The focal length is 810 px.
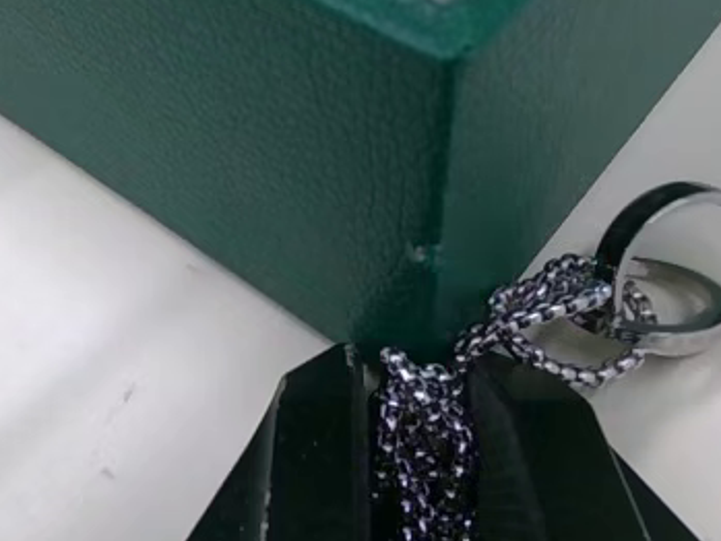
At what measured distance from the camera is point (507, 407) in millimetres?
80

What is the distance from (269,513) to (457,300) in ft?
0.102

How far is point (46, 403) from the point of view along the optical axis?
3.95 inches

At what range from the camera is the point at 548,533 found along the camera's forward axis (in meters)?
0.065

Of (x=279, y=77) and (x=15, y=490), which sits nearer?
(x=279, y=77)

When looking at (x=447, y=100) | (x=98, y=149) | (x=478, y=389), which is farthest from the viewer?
(x=98, y=149)

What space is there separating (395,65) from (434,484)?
44 millimetres

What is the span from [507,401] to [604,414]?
2.1 centimetres

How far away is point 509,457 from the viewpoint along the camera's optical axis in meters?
0.076

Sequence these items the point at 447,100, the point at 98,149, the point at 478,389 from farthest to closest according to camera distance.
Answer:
the point at 98,149 → the point at 478,389 → the point at 447,100

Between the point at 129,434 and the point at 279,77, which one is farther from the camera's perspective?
the point at 129,434

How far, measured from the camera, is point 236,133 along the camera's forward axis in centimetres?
8.1

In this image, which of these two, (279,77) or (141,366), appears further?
(141,366)

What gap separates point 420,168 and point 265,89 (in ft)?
0.055

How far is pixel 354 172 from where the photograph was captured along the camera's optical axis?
7.3 centimetres

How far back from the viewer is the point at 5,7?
0.096m

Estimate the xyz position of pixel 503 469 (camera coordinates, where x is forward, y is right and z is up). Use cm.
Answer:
(7.7, 1.4, -1.9)

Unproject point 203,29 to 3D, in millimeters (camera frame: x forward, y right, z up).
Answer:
(73, -14, 21)

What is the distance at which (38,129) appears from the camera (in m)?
0.120

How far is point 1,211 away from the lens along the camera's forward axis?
4.63 inches

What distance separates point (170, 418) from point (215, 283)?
0.020 m

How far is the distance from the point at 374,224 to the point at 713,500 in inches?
2.02

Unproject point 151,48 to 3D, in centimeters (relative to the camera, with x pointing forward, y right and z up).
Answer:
(8.0, -2.1, 2.2)
